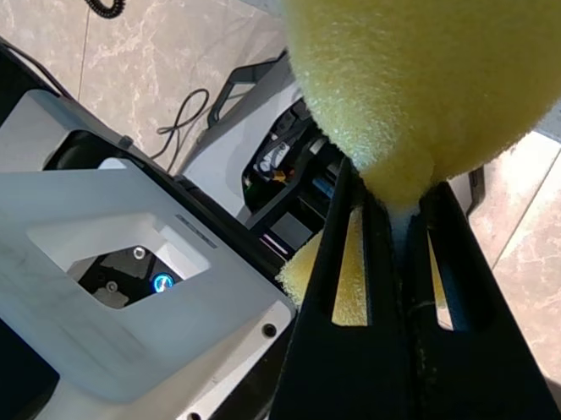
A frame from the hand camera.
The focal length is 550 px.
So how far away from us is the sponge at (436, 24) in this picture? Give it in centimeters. 8.3 centimeters.
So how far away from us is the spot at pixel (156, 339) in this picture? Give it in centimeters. 27.2 centimeters.
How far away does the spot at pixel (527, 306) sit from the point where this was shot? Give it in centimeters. 121.9 centimeters.
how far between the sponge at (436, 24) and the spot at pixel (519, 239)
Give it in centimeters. 121.1 centimeters.
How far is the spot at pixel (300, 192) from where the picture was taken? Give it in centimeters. 105.7 centimeters.
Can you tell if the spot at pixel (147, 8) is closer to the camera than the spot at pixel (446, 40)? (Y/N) N.
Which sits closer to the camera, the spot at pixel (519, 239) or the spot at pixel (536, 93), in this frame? The spot at pixel (536, 93).
